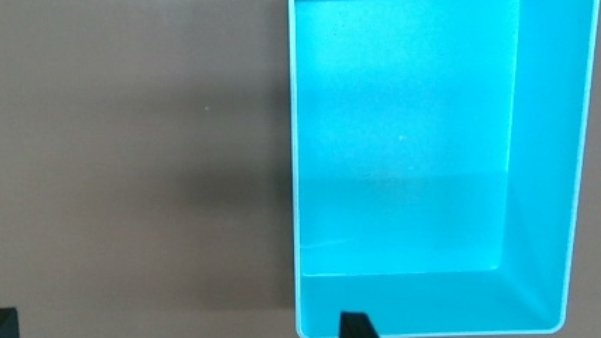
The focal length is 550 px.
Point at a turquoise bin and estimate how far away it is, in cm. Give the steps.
Position in the image: (548, 140)
Edge pixels: (293, 157), (583, 150)
Size in the image = sqrt((583 - 293)^2 + (157 - 150)^2) = 290 px
Real size: about 25.2 cm
Depth = focal length * real size / size in the image = 550 * 25.2 / 290 = 47.8 cm
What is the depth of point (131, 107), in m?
0.552
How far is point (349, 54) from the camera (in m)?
0.534
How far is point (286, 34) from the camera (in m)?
0.532
